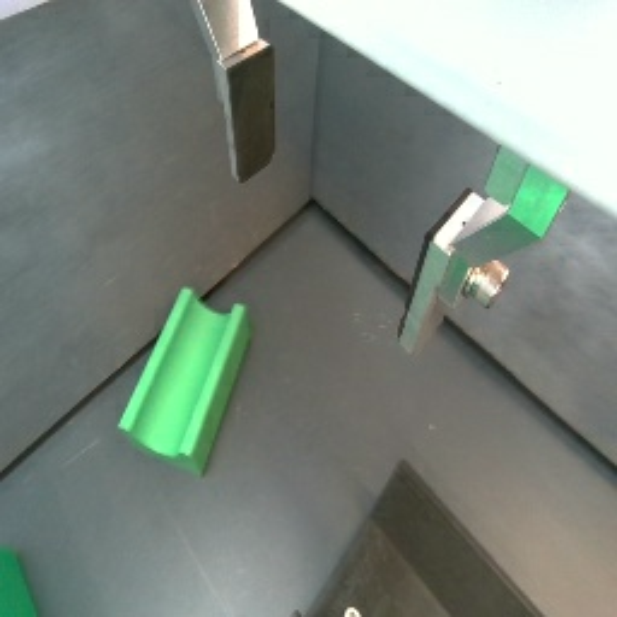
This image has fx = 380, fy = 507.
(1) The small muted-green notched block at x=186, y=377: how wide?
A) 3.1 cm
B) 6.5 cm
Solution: B
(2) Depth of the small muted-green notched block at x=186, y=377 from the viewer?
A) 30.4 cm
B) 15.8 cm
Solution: A
